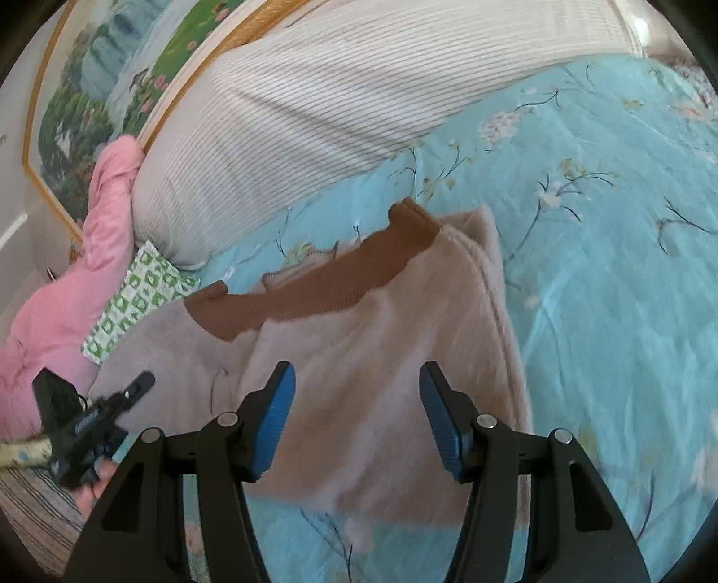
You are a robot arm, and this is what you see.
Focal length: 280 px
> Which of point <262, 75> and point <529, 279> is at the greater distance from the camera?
point <262, 75>
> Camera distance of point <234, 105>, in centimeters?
around 35.2 centimetres
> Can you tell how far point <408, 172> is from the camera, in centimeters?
around 35.2 centimetres
